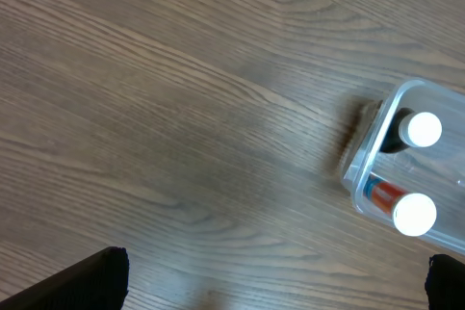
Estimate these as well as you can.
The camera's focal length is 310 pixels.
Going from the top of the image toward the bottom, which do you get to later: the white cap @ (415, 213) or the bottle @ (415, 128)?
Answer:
the white cap
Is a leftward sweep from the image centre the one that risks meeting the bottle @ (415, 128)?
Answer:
no
